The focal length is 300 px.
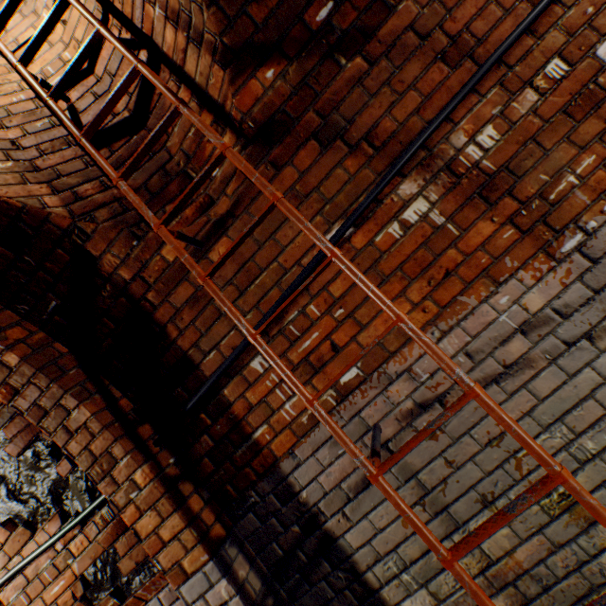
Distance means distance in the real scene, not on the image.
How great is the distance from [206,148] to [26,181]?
2.95ft

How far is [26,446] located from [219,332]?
1333mm

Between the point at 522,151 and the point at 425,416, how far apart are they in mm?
1257

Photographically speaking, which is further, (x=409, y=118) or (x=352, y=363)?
(x=409, y=118)

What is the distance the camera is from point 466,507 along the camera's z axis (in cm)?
135

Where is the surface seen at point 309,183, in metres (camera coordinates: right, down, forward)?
(0.03, -0.59, 1.49)

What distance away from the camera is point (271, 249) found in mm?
1539

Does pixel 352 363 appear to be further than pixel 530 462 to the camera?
No

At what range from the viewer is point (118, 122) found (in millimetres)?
1713

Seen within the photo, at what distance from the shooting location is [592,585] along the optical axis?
123 cm

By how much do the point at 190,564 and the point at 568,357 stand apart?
76.2 inches

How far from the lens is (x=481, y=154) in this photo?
1.37 metres

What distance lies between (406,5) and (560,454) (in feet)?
6.75

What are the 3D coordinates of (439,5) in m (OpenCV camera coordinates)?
(0.61, -1.32, 1.34)

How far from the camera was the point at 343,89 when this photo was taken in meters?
1.41

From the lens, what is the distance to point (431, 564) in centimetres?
138

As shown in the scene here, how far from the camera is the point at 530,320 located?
1317 mm

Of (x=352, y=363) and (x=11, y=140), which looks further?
(x=11, y=140)

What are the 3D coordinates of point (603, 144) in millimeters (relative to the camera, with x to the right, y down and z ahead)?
(1261, -665, 1271)

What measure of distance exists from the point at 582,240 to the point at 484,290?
43cm

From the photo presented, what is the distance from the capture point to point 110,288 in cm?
159

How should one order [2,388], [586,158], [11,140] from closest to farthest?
[586,158]
[2,388]
[11,140]

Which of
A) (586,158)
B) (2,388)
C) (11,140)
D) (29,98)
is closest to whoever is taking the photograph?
(586,158)
